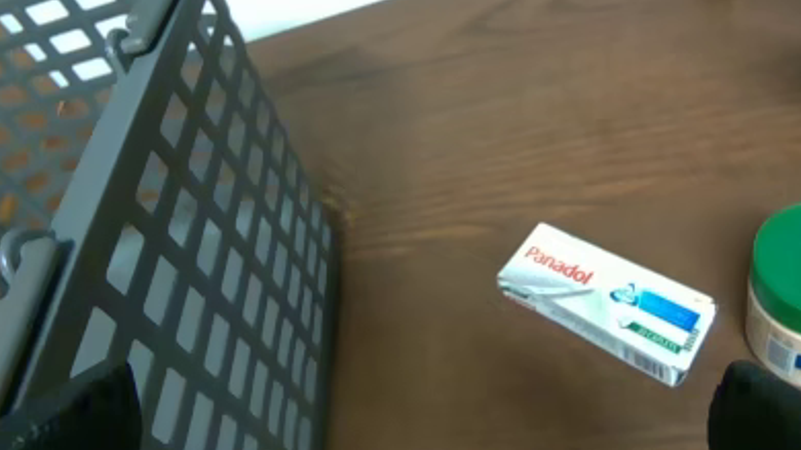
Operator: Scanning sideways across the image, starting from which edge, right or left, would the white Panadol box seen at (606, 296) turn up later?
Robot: Left.
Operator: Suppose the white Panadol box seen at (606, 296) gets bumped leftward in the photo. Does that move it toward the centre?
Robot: Yes.
